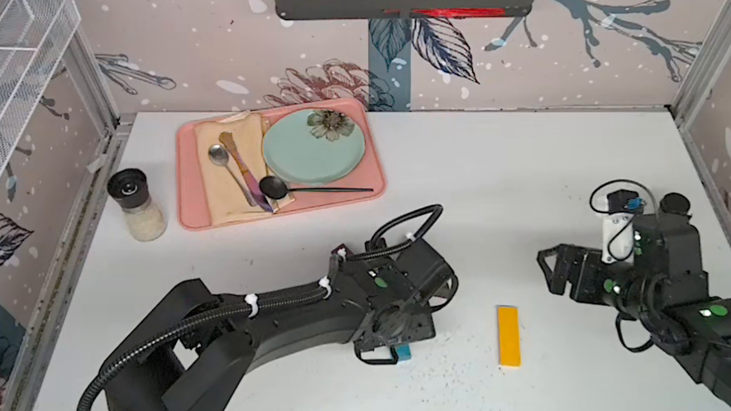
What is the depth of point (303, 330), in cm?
55.3
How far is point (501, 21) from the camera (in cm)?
112.0
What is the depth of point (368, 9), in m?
0.92
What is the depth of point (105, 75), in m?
1.20
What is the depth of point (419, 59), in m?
1.19
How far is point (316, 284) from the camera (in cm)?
58.9
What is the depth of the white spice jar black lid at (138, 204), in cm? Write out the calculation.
Edges: (119, 169), (158, 240)
Physical size ~ 14.3 cm
Size in the image = sqrt((158 - 119)**2 + (240 - 169)**2) = 81 px
Focal length ~ 600 px
Distance from the camera = focal length * physical size / size in the image = 600 * 14.3 / 81 = 105.9 cm
